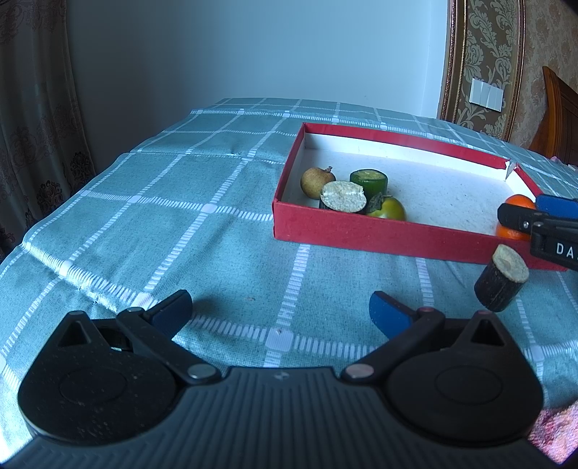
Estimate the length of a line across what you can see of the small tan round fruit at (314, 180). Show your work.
Actual size ≈ 2.8 cm
Opposite edges: (304, 193), (325, 169)
Size in the image = sqrt((325 - 304)^2 + (193 - 169)^2) = 32 px
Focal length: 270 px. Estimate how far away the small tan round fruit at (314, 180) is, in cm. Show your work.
Distance = focal length * actual size / size in the image = 270 * 2.8 / 32 = 23.6 cm
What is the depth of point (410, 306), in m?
0.153
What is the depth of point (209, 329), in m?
0.141
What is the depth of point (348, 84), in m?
0.736
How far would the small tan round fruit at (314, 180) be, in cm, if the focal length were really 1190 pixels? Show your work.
Distance = focal length * actual size / size in the image = 1190 * 2.8 / 32 = 104.1 cm
